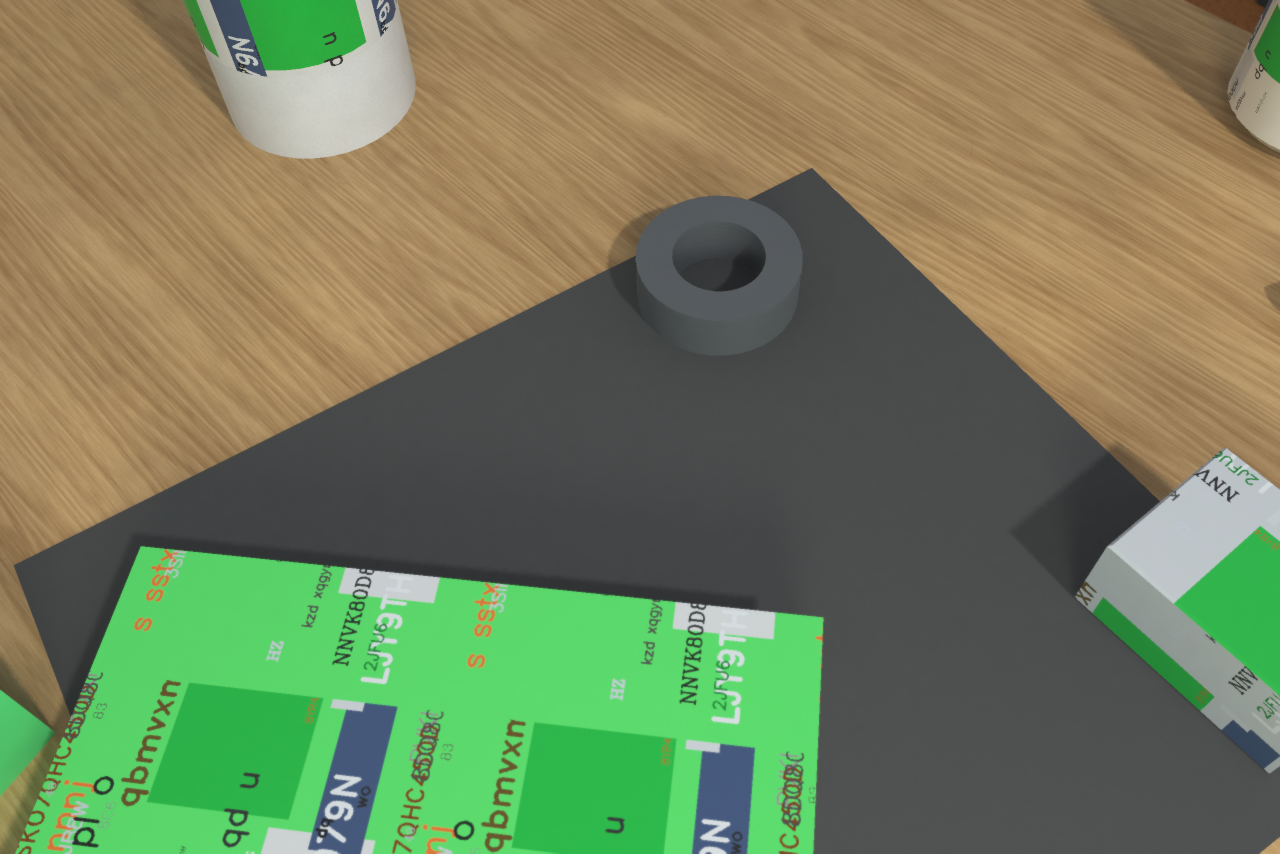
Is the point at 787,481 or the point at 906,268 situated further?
the point at 906,268

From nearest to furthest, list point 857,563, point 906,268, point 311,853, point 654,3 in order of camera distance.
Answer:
1. point 311,853
2. point 857,563
3. point 906,268
4. point 654,3

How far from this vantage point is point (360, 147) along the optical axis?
0.464m

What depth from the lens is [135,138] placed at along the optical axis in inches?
18.52

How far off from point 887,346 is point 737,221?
68 mm

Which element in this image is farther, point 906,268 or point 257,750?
point 906,268

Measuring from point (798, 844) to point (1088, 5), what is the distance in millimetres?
388

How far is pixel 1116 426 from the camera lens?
0.381m

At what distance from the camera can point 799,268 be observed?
1.299 feet

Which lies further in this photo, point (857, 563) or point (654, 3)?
point (654, 3)

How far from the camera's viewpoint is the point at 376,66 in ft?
1.458

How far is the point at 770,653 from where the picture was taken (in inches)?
12.10

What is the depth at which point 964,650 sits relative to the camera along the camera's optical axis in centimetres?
33.8

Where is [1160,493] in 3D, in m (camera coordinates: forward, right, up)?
(0.367, 0.163, -0.021)

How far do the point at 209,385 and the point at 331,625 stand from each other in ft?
0.414

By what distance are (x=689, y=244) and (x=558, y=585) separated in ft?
0.441

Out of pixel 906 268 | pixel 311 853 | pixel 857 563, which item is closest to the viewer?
pixel 311 853

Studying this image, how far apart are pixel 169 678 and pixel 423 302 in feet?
0.535

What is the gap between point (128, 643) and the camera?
31.4 centimetres

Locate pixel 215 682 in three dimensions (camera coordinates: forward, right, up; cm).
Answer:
(30.7, -11.1, -6.7)

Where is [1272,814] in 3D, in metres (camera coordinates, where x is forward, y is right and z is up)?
(0.310, 0.168, -0.103)

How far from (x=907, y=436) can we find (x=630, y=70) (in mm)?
205

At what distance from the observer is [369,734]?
29.8 centimetres
